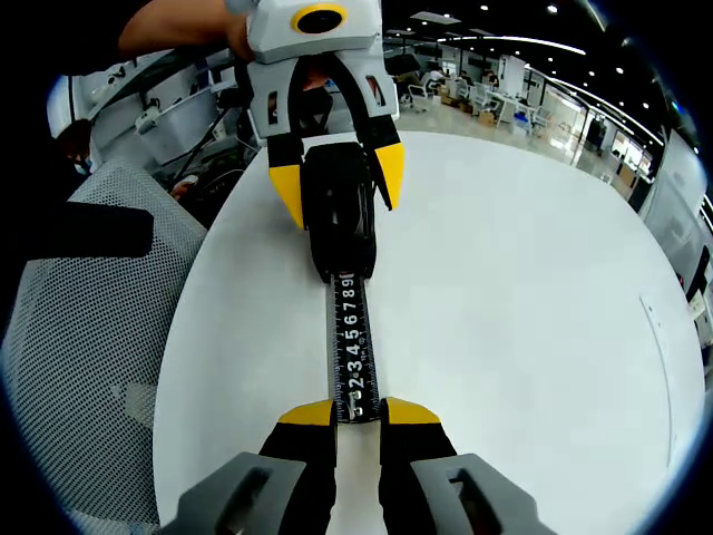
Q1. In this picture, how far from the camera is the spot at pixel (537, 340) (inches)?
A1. 6

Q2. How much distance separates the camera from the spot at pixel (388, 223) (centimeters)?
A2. 21

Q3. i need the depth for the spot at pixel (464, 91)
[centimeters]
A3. 265

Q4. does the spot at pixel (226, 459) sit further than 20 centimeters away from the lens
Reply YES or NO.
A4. NO.

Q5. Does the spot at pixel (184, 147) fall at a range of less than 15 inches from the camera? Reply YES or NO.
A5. NO.

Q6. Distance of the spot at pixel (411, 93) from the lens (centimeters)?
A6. 262

